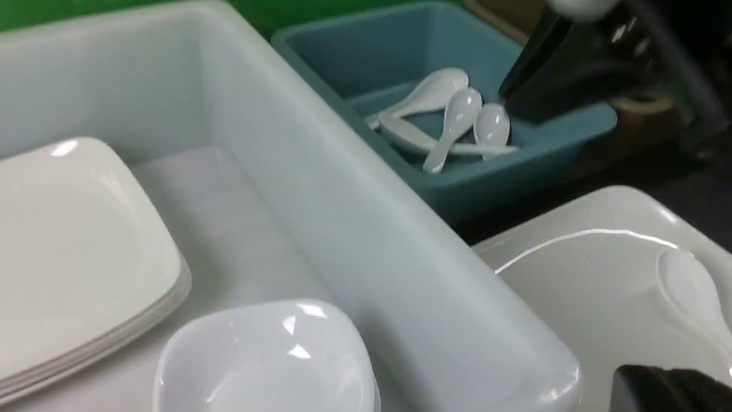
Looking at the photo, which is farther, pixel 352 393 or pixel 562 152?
pixel 562 152

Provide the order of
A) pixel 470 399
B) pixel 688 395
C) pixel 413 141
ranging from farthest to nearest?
pixel 413 141, pixel 470 399, pixel 688 395

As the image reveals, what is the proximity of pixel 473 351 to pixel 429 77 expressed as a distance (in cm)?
45.1

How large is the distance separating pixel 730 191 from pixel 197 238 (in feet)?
1.693

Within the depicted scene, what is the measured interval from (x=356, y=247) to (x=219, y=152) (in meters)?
0.268

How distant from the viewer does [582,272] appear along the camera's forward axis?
0.565 meters

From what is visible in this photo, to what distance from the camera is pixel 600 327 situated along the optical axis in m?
0.518

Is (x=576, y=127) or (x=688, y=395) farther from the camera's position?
(x=576, y=127)

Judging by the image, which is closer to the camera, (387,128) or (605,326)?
(605,326)

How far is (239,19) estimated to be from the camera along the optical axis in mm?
624

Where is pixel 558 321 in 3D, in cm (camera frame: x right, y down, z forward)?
(15.2, 9.2, 52.3)

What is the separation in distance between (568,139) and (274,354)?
31.5 centimetres

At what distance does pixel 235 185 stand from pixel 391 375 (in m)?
0.266

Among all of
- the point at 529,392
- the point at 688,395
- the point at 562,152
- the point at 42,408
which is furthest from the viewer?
the point at 562,152

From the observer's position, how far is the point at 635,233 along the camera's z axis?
59.5cm

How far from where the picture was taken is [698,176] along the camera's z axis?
0.677 metres

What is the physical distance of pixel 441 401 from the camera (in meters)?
0.434

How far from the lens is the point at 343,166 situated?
1.540 ft

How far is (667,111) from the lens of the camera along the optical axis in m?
0.640

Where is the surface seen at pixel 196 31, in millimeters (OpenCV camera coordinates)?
(-154, -159, 638)

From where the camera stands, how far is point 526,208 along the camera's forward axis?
625mm

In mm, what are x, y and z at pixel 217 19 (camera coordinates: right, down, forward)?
(-132, -167, 623)

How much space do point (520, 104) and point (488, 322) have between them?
127 mm
